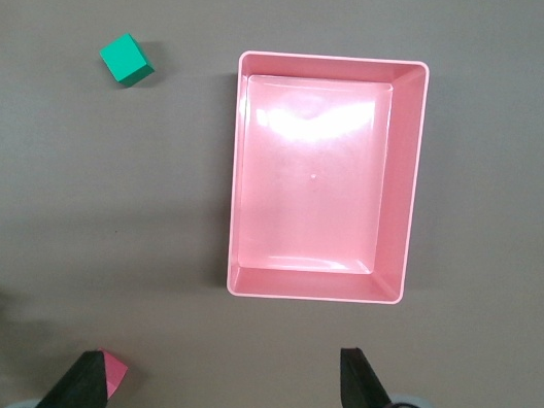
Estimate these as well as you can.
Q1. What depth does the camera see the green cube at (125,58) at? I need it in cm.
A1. 55

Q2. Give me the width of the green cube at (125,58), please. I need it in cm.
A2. 5

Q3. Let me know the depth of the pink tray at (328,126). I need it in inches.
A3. 24

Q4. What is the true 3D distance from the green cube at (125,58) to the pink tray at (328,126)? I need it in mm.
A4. 308

